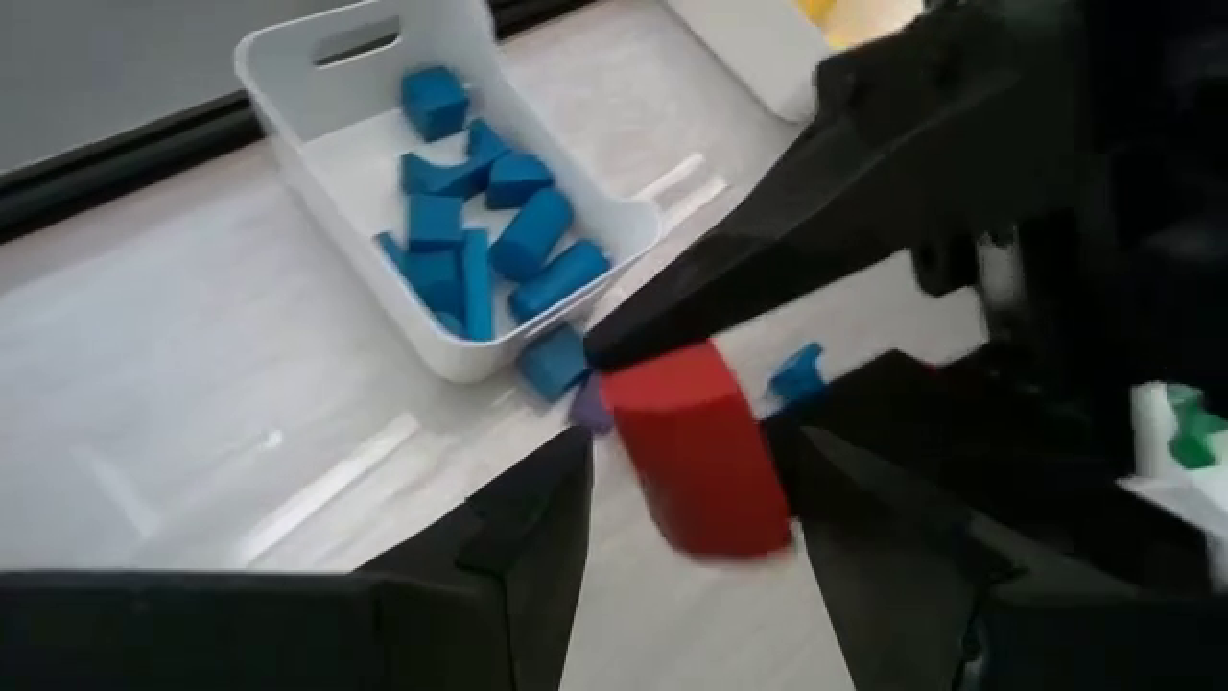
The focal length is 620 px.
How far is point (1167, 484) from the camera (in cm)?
44.1
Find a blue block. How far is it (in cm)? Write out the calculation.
Position in the image: (432, 95)
Opposite edges: (405, 112), (465, 92)
Span in the image = sqrt((465 - 405)^2 + (112 - 92)^2) = 63 px
Physical span: about 4.0 cm
Distance = focal length * physical span / span in the image = 620 * 4.0 / 63 = 39.4 cm
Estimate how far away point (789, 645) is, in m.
0.36
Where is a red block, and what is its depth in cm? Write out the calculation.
Position in the image: (676, 402)
Opposite edges: (658, 358), (742, 558)
Span in the image = sqrt((742 - 658)^2 + (558 - 358)^2) = 217 px
Physical span: about 3.8 cm
Distance = focal length * physical span / span in the image = 620 * 3.8 / 217 = 10.9 cm
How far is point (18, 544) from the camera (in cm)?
26.5
